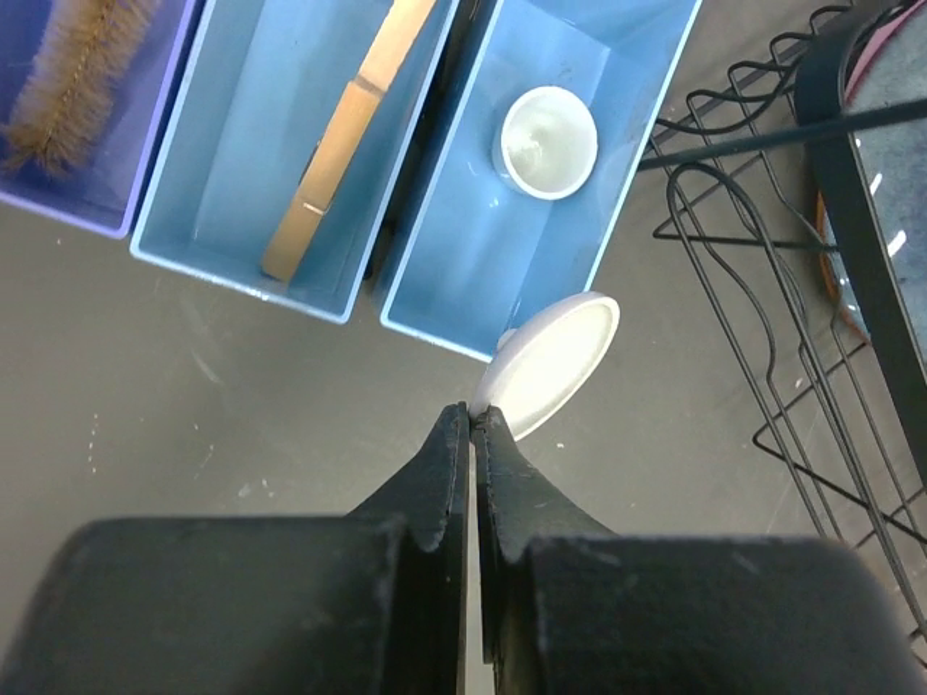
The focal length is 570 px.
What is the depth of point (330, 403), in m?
0.281
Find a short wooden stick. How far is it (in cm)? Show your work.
Position in the image: (348, 138)
Opposite edges: (327, 125), (359, 141)
Size in the image = sqrt((359 - 327)^2 + (141 - 125)^2) = 36 px
True size ≈ 1.3 cm
Distance = focal length * true size / size in the image = 570 * 1.3 / 36 = 20.6 cm
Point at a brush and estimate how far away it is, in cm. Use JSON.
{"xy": [80, 73], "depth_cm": 20.4}
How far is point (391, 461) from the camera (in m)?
0.294
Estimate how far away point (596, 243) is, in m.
0.226
